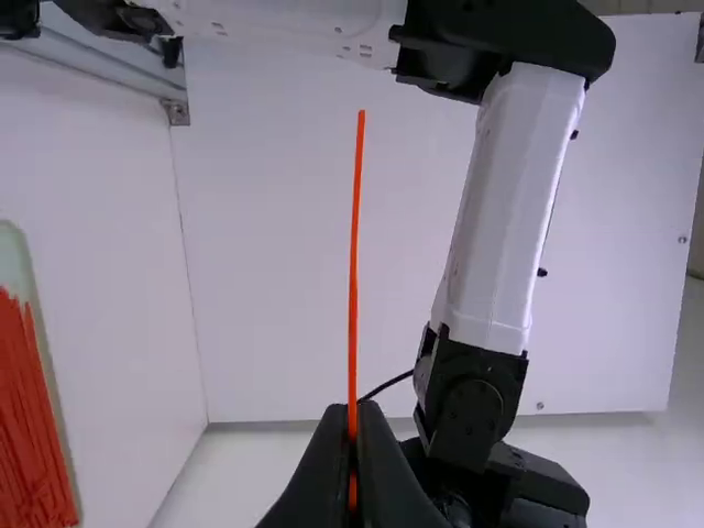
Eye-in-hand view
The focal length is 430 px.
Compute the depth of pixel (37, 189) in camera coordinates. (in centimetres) Roughly 44.9 centimeters
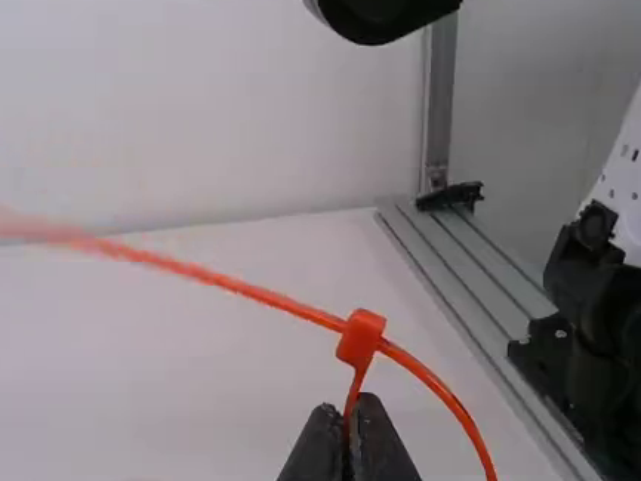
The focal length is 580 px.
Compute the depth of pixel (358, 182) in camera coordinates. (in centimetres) Roughly 96.6 centimeters
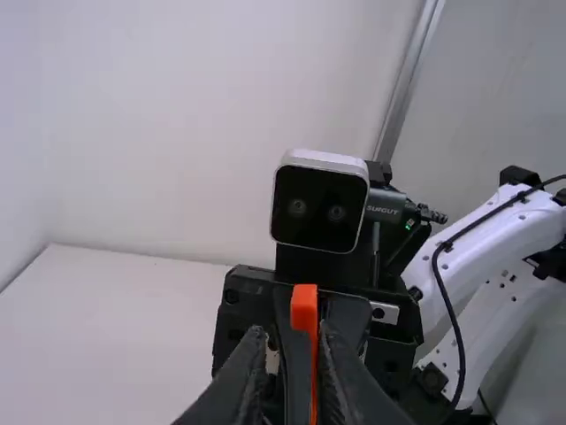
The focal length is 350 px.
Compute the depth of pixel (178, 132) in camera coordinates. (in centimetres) Roughly 82.7 centimeters
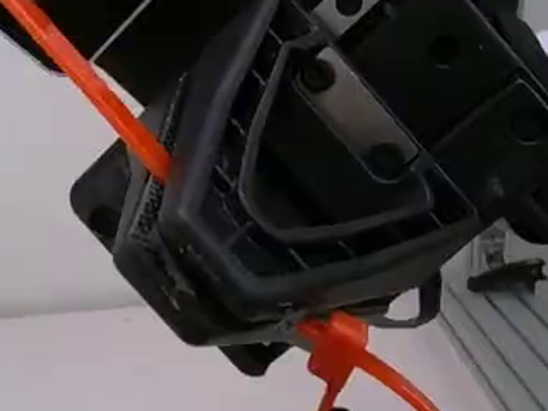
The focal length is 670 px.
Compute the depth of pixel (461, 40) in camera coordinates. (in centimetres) Roughly 14.9 centimeters
